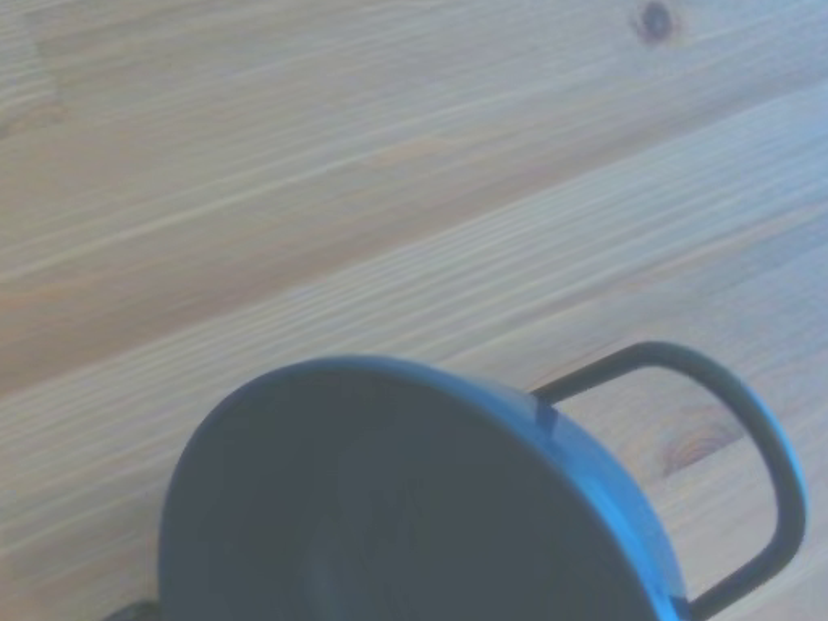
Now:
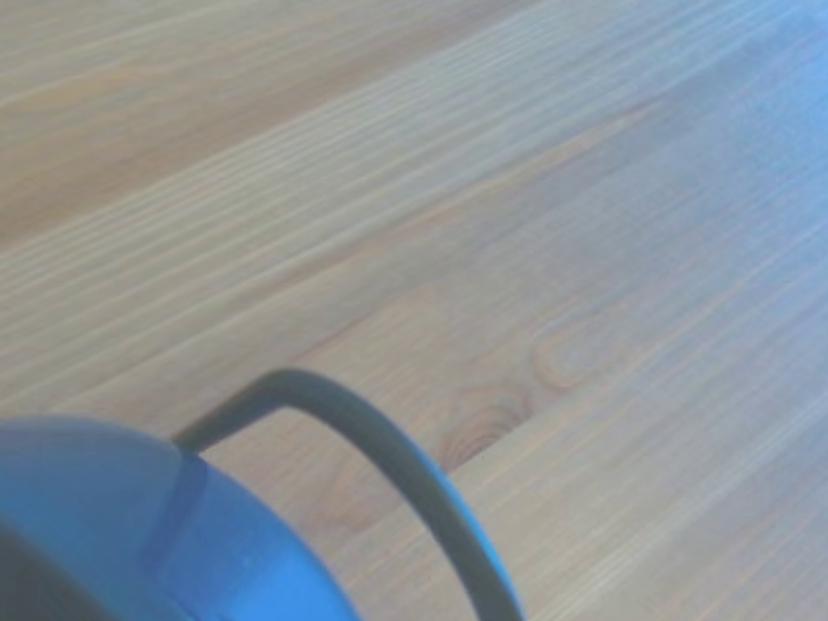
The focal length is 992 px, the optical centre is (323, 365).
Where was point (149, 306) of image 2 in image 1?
[446, 319]
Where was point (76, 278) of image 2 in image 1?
[395, 294]
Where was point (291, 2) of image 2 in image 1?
[564, 92]
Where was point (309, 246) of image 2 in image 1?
[569, 284]
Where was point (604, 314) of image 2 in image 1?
[809, 360]
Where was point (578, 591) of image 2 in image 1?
[774, 578]
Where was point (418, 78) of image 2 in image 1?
[662, 157]
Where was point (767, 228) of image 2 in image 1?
out of view
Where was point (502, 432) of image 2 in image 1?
[718, 445]
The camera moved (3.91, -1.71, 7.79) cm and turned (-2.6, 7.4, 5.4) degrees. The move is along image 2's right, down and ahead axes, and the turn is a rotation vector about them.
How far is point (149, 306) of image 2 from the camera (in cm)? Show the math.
Match in image 1: (446, 319)
Lens distortion: small
Without the rotation = (446, 319) rotated by (2.6, -7.4, -5.4) degrees = (311, 269)
Parallax in x = 311 - 149 = 162 px
Pixels from centre = 311 - 323 = -12 px
Depth = (focal length * move right - pixels from centre * move ahead) / parallax = (992 * 3.91 - (-12) * 7.79) / 162 = (3878.72 - (-93.48)) / 162 = 3972.2 / 162 = 24.5 cm
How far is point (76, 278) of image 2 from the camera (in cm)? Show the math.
Match in image 1: (395, 294)
Lens distortion: small
Without the rotation = (395, 294) rotated by (2.6, -7.4, -5.4) degrees = (258, 248)
Parallax in x = 258 - 76 = 182 px
Pixels from centre = 258 - 323 = -65 px
Depth = (focal length * move right - pixels from centre * move ahead) / parallax = (992 * 3.91 - (-65) * 7.79) / 182 = (3878.72 - (-506.35)) / 182 = 4385.07 / 182 = 24.1 cm
